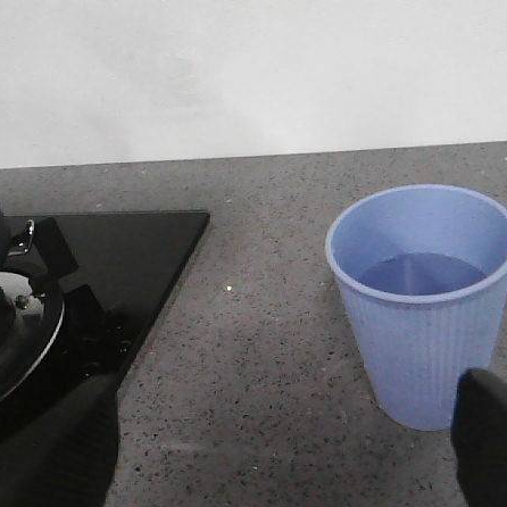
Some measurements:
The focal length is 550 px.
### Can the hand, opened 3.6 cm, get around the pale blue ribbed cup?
no

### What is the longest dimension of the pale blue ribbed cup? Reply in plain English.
It's 11.8 cm long.

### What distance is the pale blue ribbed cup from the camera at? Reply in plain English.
Around 21.3 cm.

